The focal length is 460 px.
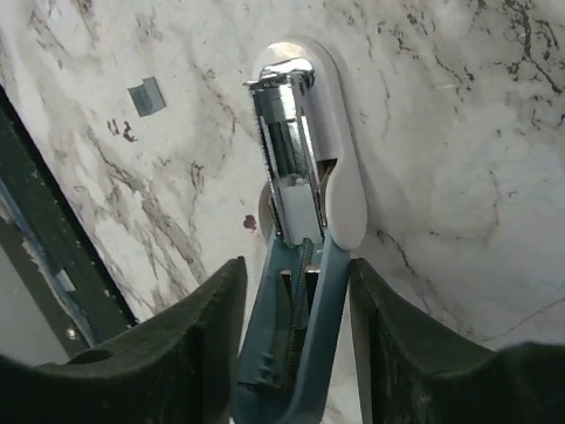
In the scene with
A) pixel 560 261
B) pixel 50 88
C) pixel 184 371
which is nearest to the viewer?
pixel 184 371

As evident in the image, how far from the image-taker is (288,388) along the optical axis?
125 mm

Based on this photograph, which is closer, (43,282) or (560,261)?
(560,261)

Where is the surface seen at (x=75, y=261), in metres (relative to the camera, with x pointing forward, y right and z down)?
(0.322, -0.140, 0.034)

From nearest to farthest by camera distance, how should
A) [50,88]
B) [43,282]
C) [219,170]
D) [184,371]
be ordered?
[184,371] → [219,170] → [50,88] → [43,282]

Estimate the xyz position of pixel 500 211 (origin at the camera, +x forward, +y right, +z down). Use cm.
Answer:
(12.4, 6.1, 0.0)

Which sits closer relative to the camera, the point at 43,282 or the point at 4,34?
the point at 4,34

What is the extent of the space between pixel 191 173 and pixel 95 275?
0.148m

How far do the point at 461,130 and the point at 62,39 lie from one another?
196mm

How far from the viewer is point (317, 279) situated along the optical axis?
13.4cm

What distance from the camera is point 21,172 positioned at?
319 mm

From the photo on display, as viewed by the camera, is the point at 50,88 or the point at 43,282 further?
the point at 43,282

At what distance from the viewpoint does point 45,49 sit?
239 millimetres

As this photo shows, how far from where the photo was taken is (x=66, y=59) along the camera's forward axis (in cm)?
23.0

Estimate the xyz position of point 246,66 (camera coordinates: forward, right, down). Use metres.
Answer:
(0.161, -0.012, -0.051)

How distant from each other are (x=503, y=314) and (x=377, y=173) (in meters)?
0.058

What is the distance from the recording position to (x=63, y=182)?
0.923 ft

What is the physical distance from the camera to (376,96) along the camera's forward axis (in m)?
0.135

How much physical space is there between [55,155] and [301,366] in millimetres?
219

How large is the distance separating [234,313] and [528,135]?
8.9 centimetres

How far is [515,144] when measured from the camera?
115mm

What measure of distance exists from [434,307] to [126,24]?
164 millimetres

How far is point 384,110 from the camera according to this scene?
0.135 m
